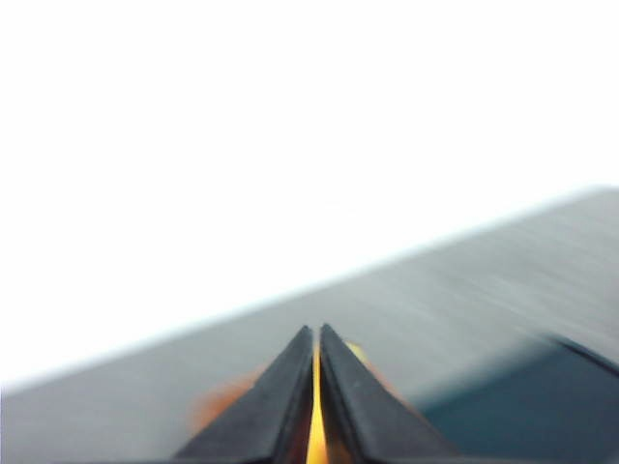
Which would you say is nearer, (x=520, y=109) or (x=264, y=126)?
(x=264, y=126)

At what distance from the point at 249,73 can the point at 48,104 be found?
27.8cm

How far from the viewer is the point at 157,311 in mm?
729

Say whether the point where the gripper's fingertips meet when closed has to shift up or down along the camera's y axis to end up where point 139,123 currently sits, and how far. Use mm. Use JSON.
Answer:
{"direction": "up", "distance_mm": 188}

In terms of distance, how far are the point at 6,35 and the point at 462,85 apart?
730 millimetres

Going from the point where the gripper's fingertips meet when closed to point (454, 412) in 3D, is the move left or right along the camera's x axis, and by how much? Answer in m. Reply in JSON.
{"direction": "right", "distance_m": 0.157}

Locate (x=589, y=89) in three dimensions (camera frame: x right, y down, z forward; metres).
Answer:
(0.606, -0.318, 0.979)

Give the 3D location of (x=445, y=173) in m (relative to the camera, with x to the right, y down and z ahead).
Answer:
(0.259, -0.119, 0.886)

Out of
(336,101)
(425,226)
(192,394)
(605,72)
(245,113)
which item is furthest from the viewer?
(605,72)

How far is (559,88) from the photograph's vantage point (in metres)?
0.94

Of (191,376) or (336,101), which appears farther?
(336,101)

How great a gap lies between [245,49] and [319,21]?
13.1cm

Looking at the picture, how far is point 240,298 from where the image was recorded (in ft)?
2.57

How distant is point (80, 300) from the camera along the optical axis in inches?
26.61

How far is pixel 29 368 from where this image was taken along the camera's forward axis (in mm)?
673

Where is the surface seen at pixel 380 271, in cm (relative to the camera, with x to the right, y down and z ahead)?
(12.7, 7.7, 87.4)

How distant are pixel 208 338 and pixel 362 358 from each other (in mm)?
266

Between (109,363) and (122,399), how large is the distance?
0.351ft

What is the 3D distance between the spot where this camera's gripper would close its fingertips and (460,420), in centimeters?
44.7

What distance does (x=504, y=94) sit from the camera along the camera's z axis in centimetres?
88.7

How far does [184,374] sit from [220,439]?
63.0 centimetres

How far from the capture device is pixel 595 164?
1.06m

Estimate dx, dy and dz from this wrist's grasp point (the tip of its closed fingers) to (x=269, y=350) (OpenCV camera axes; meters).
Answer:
(-0.074, 0.152, 0.554)

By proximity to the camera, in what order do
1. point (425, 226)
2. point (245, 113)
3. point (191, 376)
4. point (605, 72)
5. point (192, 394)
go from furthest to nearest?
point (605, 72) > point (425, 226) > point (245, 113) > point (191, 376) > point (192, 394)

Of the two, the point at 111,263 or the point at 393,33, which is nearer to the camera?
the point at 111,263

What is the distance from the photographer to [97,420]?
0.58m

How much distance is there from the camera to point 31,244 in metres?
0.63
